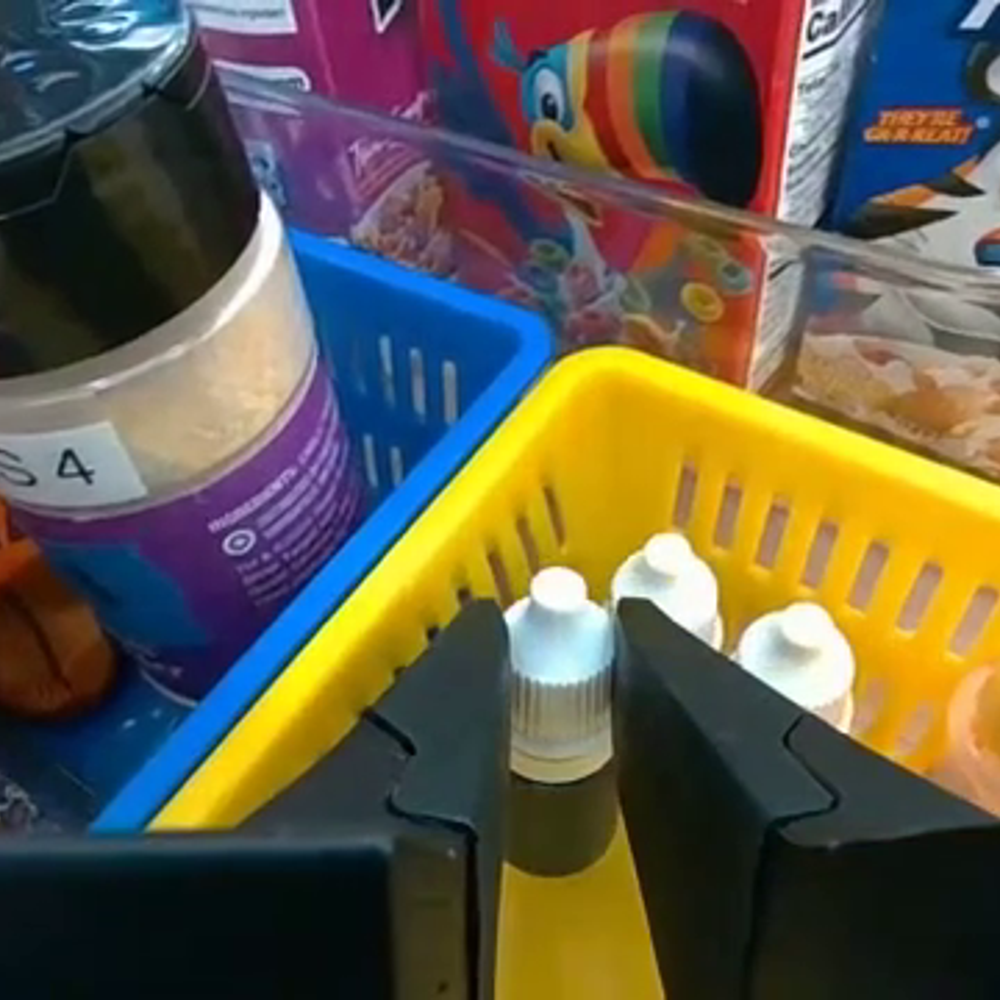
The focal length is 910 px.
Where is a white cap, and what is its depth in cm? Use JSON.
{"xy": [559, 626], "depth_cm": 9.9}
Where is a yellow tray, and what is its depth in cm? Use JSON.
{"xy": [640, 448], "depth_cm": 13.2}
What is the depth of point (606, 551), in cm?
14.5
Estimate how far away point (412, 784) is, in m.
0.064
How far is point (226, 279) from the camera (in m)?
0.094
